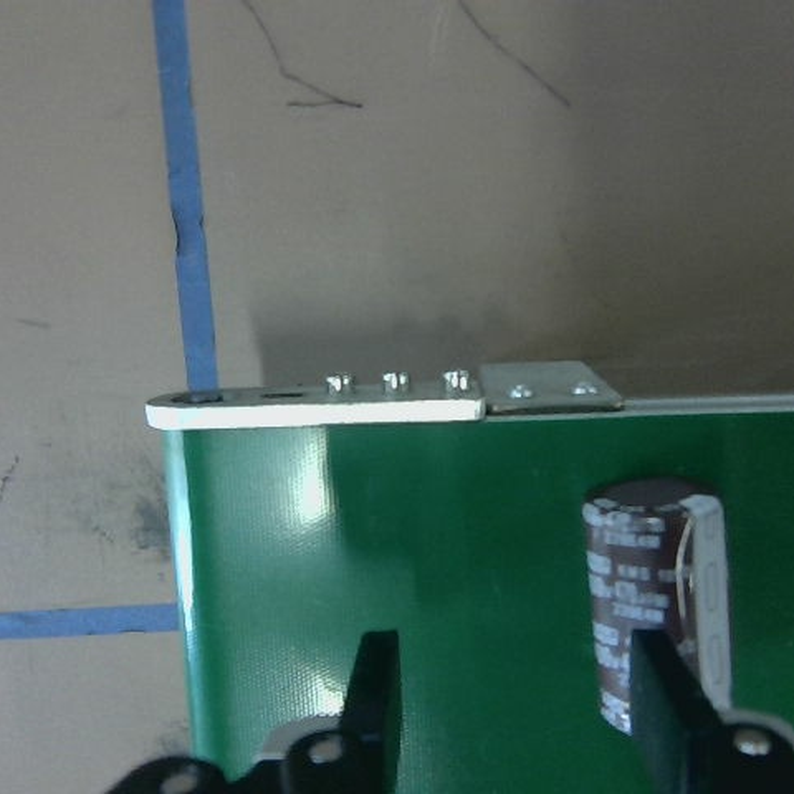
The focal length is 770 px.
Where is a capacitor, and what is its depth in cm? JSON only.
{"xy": [655, 530], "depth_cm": 17.4}
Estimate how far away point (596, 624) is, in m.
0.187
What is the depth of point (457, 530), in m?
0.186
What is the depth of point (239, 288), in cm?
24.5
